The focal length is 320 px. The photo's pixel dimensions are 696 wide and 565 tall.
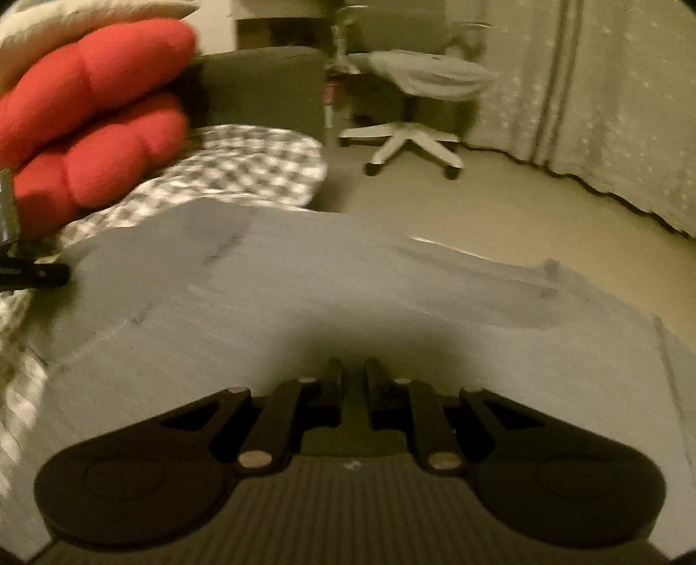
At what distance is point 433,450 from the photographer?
64 mm

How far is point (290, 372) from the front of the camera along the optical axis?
0.17m

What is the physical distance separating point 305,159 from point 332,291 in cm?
29.5

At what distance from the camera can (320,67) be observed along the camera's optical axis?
471 mm

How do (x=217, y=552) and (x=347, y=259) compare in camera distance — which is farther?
(x=347, y=259)

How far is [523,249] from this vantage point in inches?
36.87

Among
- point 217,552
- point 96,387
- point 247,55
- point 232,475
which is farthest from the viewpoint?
point 247,55

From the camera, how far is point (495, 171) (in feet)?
4.30

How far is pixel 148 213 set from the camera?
1.012ft

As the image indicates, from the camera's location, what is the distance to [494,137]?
1.38 m

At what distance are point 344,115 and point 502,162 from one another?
35.01 inches

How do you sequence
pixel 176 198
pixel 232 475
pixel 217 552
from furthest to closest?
pixel 176 198
pixel 232 475
pixel 217 552

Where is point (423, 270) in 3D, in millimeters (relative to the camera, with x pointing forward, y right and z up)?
(225, 52, 14)

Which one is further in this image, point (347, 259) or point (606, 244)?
point (606, 244)

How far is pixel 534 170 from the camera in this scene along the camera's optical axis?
1376 millimetres

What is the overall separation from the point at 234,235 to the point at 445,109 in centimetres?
150.6

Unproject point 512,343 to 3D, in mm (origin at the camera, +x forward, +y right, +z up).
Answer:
(180, 100, -32)

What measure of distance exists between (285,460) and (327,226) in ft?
0.71

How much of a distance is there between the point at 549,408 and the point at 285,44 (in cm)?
176.4

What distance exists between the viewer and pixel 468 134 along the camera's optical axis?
1.41 meters

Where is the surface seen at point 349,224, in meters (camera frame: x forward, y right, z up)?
(0.263, 0.000, 0.054)

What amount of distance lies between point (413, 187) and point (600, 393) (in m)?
1.11

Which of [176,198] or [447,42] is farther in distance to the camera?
[447,42]
